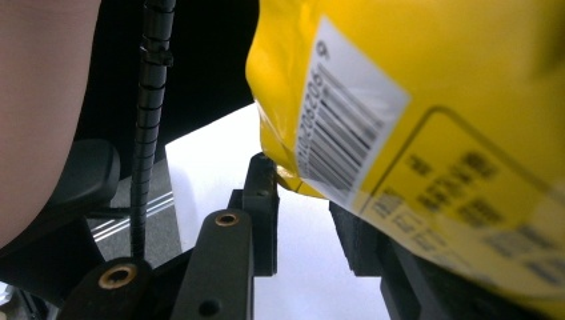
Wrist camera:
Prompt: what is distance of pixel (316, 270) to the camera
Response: Looks like 21.9 centimetres.

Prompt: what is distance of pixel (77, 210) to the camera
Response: Looks like 21.7 centimetres.

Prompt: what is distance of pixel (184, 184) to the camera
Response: Looks like 31.5 centimetres.

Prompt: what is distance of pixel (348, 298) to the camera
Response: Looks like 20.0 centimetres.

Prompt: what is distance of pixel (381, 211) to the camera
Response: Looks like 6.0 centimetres.

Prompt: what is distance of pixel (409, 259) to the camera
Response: Looks like 6.3 centimetres.

